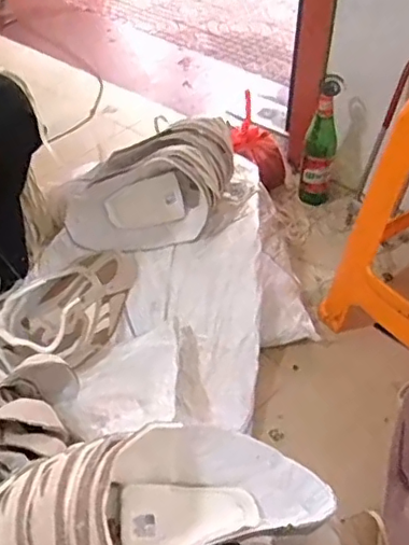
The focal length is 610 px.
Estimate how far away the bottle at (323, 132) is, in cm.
134.5
